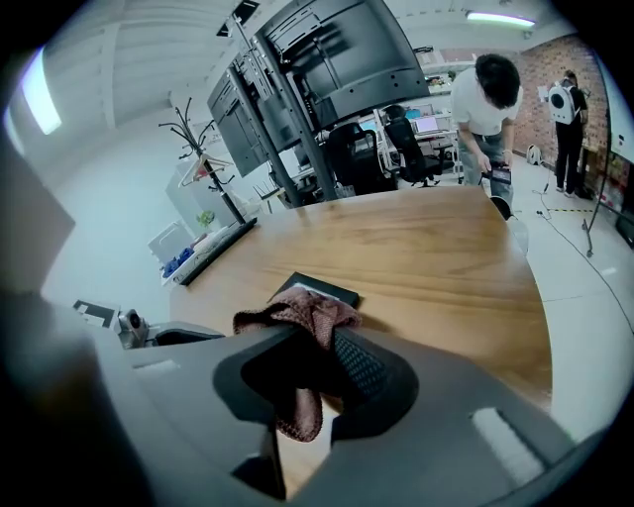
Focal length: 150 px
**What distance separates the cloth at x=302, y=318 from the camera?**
I'd estimate 98 mm.

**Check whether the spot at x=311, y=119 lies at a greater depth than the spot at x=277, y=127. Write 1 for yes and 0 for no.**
0

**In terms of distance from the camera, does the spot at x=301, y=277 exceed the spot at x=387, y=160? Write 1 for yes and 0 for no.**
0

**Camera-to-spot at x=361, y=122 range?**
About 1995 mm.

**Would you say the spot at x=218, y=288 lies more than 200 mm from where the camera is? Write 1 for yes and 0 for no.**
1

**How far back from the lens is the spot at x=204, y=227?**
The depth is 994 mm.

